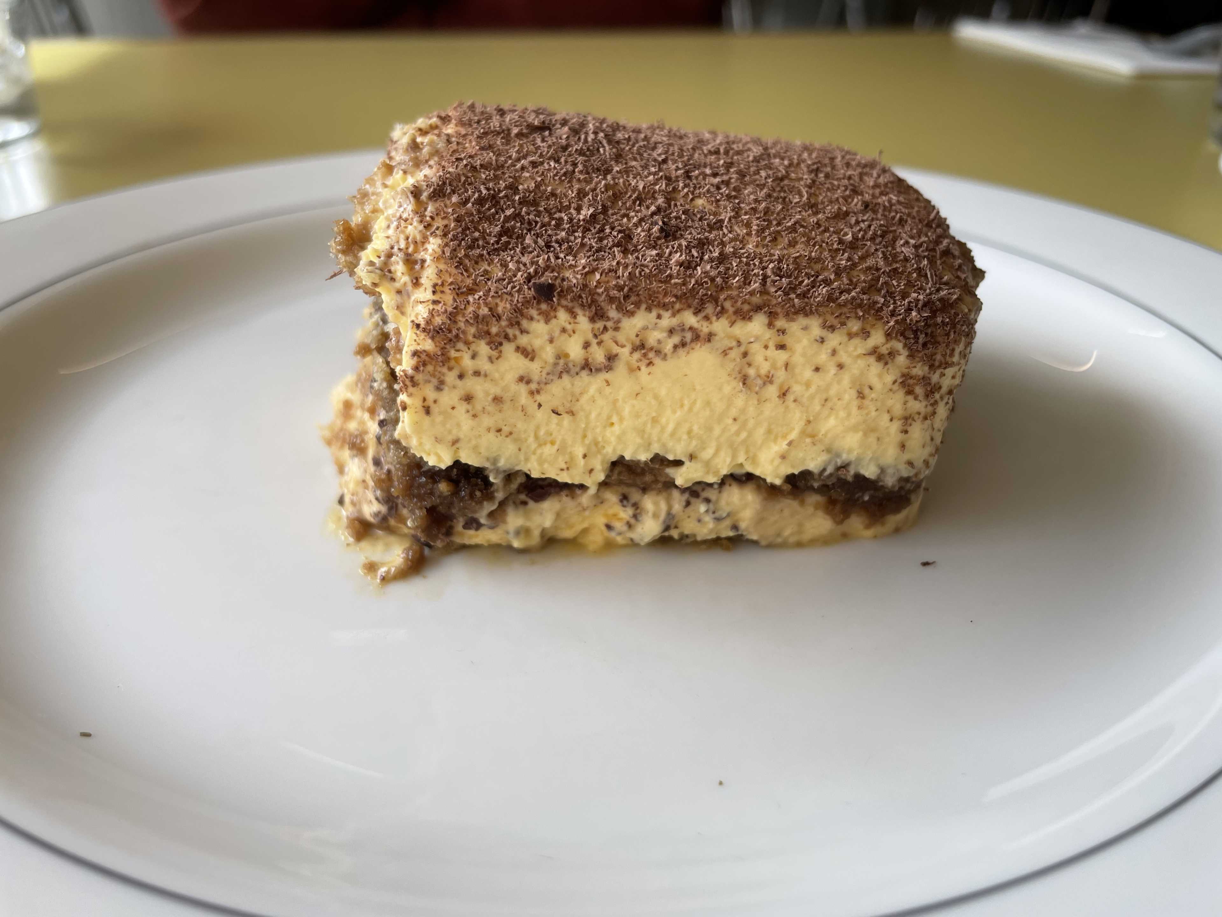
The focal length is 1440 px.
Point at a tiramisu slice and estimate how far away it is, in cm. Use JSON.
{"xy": [641, 334], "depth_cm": 20.6}
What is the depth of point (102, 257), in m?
0.277
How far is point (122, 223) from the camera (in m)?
0.287
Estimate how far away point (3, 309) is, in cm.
25.9
